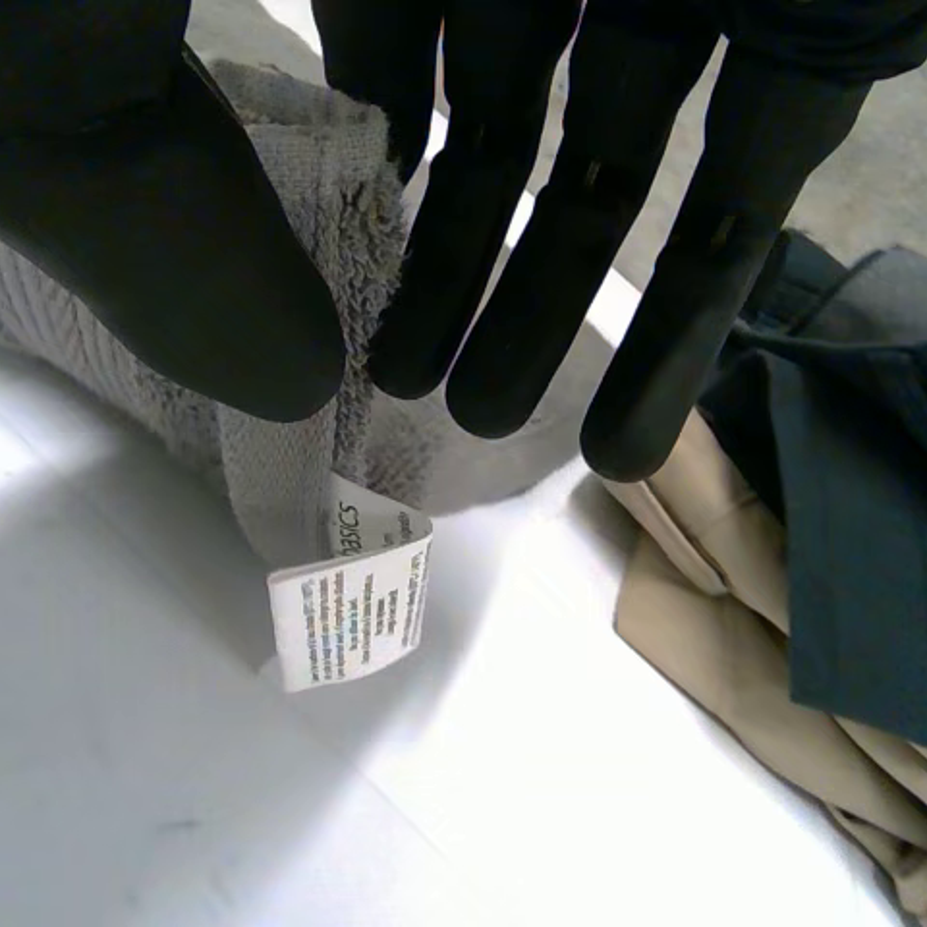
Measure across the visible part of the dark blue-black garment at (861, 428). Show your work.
Actual size ~ 13.6 cm
Opposite edges: (861, 261), (861, 721)
Size in the image = 721 - 261 = 460 px
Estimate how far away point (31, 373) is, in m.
0.172
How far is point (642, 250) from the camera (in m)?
0.605
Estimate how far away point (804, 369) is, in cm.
21.9
